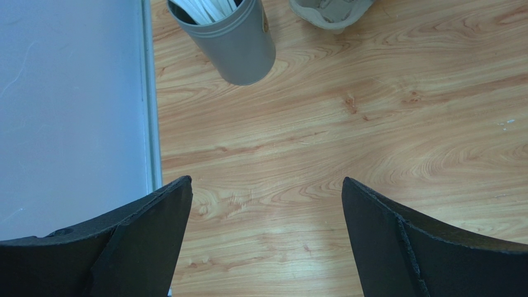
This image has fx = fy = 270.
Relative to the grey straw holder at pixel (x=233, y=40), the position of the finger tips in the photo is lower.
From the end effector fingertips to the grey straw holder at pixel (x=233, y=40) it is 0.25 metres.
